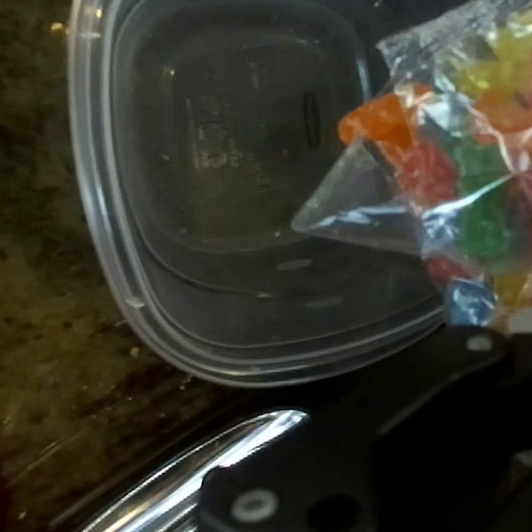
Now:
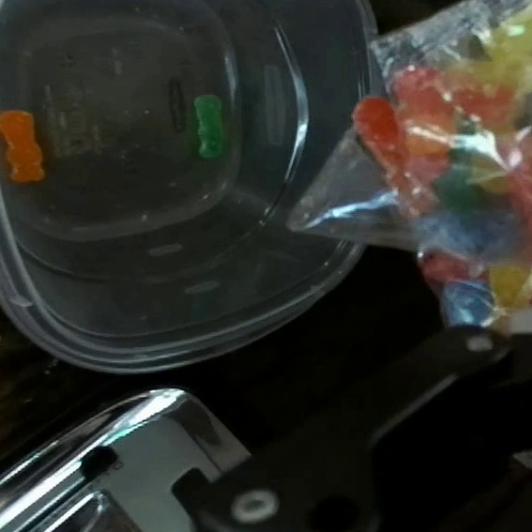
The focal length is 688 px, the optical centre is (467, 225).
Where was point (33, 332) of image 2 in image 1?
[150, 338]
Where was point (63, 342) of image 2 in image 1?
[176, 348]
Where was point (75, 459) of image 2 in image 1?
[200, 475]
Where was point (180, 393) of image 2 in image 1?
[302, 415]
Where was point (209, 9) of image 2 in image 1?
[342, 21]
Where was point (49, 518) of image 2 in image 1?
out of view
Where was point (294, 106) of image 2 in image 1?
hidden
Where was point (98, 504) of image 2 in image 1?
hidden
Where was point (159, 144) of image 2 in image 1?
[292, 159]
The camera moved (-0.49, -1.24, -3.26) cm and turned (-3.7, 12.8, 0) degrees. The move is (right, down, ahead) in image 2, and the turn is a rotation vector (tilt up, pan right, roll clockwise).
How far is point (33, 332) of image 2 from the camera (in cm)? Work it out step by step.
Same point in image 1: (150, 338)
Lens distortion: small
With the camera's turn undone = (150, 338) rotated by (3.7, -12.8, 0) degrees = (-57, 306)
Disparity in x = -57 - 33 = -90 px
Pixels from centre = -57 - 467 = -524 px
Depth = (focal length × move right - pixels from centre × move ahead) / disparity = (688 × (-0.49) - (-524) × (-3.26)) / (-90) = (-337.12 - 1708.24) / (-90) = -2045.36 / (-90) = 22.7 cm
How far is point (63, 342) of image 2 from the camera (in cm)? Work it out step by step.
Same point in image 1: (176, 348)
Lens distortion: small
With the camera's turn undone = (176, 348) rotated by (3.7, -12.8, 0) degrees = (-23, 316)
Disparity in x = -23 - 63 = -86 px
Pixels from centre = -23 - 467 = -490 px
Depth = (focal length × move right - pixels from centre × move ahead) / disparity = (688 × (-0.49) - (-490) × (-3.26)) / (-86) = (-337.12 - 1597.4) / (-86) = -1934.52 / (-86) = 22.5 cm
